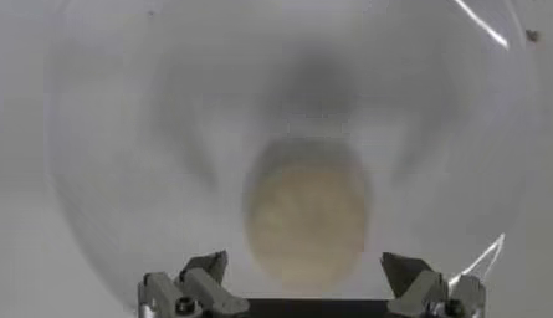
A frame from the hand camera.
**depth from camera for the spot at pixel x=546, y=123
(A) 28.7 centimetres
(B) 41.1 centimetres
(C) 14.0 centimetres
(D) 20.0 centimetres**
A

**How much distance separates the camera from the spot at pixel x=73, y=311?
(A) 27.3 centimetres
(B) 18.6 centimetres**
A

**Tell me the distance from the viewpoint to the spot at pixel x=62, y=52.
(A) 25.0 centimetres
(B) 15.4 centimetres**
A

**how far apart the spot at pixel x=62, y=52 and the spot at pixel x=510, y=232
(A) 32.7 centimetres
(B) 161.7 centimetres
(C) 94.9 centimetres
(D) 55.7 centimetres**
A

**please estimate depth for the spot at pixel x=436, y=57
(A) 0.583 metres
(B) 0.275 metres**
B

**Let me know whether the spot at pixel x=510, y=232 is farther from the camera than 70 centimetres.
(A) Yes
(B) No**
B

